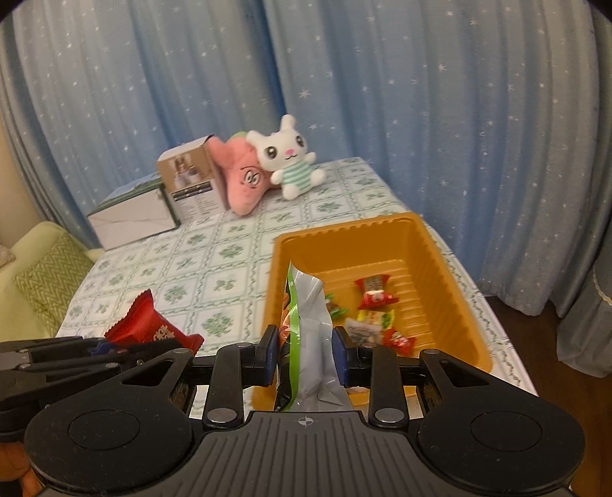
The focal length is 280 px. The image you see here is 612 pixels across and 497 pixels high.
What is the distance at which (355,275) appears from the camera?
1.357 ft

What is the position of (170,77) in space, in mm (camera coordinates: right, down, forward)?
(-440, -616, 715)

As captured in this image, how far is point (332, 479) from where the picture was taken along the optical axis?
0.04 meters

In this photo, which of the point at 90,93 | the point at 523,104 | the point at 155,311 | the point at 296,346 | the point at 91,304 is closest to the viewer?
the point at 296,346

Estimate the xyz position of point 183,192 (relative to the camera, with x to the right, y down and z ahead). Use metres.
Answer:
(-0.296, -0.178, 0.643)

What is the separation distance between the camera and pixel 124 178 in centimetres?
99.3

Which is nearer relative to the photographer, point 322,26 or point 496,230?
point 322,26

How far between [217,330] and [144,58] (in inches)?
38.27

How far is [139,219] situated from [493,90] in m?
1.07

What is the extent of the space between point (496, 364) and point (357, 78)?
77.2cm

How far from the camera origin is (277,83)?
2.239 ft

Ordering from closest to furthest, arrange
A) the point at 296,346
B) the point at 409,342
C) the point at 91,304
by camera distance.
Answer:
the point at 296,346 → the point at 409,342 → the point at 91,304

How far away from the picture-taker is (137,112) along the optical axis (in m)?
0.79

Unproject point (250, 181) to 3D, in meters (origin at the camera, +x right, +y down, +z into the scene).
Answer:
(-0.125, -0.194, 0.638)

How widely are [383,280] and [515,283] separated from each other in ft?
3.37

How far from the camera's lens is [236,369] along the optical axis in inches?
3.08

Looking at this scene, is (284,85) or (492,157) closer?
(284,85)

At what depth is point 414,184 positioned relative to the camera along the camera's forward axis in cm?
86.7

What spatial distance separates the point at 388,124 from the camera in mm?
757

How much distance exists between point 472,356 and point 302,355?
0.18 m

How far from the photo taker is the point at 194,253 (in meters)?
0.56

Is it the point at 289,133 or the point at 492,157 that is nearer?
the point at 289,133

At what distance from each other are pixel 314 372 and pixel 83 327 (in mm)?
577
